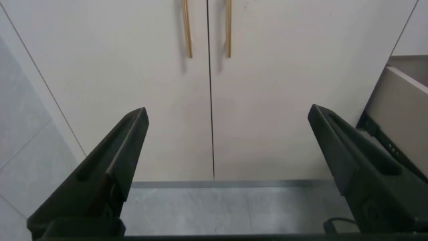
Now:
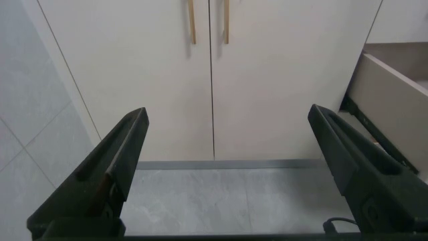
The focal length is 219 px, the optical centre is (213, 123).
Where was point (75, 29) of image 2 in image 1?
[50, 39]
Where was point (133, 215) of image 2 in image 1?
out of view
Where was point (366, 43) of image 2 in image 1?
[391, 55]
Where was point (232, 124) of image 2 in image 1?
[234, 144]
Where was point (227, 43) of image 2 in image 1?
[228, 55]
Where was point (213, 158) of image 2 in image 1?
[213, 178]
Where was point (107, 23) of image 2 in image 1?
[87, 33]
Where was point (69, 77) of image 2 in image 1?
[47, 94]
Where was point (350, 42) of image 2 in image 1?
[372, 54]
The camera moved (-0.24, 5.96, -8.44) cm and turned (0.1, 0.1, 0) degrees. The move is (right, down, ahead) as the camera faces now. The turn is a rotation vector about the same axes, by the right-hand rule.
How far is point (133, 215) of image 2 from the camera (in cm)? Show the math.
In image 1: out of view, so can't triangulate
Depth ≈ 81.7 cm
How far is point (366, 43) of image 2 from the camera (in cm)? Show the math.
In image 1: (391, 55)
Lens distortion: small
With the camera's turn undone = (391, 55) rotated by (-0.1, -0.1, 0) degrees = (390, 56)
Shift in x = 390 − 366 = 24 px
Pixels from centre = 390 − 213 = 177 px
Depth = (focal length × move right − pixels from centre × move ahead) ÷ shift = (219 × (-0.24) − 177 × (-8.44)) ÷ 24 = (-52.56 − (-1493.88)) ÷ 24 = 1441.32 ÷ 24 = 60.1 cm
